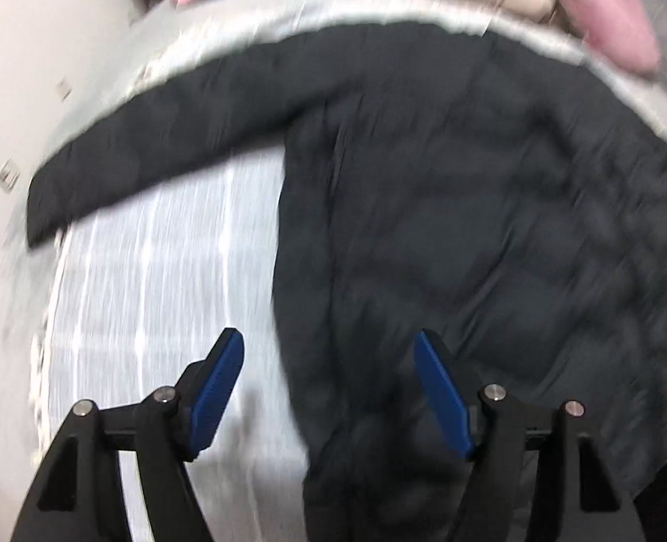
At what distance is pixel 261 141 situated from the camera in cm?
22.2

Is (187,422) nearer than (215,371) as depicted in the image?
Yes

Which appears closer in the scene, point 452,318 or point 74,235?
point 452,318

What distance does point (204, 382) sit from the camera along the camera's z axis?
0.080 meters

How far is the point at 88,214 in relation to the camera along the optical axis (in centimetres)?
20.7

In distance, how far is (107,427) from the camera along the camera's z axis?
0.198ft

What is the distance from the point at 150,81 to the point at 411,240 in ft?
1.355

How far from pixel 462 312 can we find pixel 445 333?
0.59 inches

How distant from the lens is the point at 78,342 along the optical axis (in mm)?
160

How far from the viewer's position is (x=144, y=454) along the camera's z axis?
50 mm

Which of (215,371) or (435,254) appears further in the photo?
(435,254)

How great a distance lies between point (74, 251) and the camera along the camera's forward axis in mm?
192

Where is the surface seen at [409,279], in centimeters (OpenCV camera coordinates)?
(3.9, 0.4, 15.1)

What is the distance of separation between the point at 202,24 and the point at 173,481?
27.54 inches

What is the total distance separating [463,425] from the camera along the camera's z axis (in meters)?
0.066

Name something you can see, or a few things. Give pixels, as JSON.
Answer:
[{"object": "white wall", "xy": [12, 71]}, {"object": "black quilted jacket", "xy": [486, 242]}, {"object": "white checked bed cover", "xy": [153, 291]}]

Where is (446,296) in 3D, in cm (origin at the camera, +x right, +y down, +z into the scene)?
(5.8, 1.3, 14.7)

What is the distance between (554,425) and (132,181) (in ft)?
1.016
